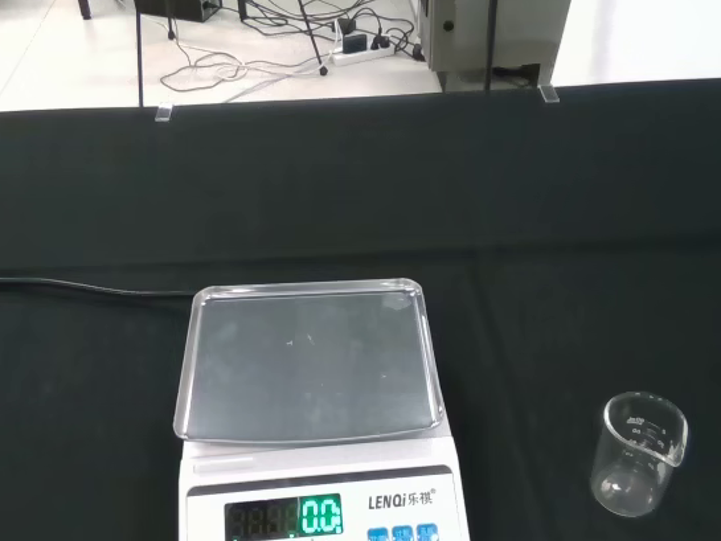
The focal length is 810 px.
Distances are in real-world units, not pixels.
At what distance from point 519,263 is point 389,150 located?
0.244m

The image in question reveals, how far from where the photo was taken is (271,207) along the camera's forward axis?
0.867 m

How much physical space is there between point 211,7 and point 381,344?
2.824 meters

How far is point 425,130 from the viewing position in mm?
995

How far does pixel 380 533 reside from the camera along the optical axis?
526mm

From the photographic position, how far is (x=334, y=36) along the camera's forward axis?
302.2 cm

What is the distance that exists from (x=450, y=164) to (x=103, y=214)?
38.8 cm

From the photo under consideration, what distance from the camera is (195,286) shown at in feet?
2.510

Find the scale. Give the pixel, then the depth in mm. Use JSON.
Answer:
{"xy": [310, 431], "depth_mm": 549}

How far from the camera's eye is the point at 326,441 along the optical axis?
0.544 m

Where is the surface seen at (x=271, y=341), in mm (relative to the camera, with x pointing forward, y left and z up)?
(612, 68, -55)

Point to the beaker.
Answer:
(636, 457)

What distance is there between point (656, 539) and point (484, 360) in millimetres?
194

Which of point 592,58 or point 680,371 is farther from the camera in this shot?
point 592,58

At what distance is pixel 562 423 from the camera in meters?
0.638

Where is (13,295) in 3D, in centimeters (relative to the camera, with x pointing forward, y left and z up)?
(75.4, 32.4, -2.4)

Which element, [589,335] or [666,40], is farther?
[666,40]

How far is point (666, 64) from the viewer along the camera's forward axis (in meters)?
1.773

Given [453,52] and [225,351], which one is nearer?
[225,351]
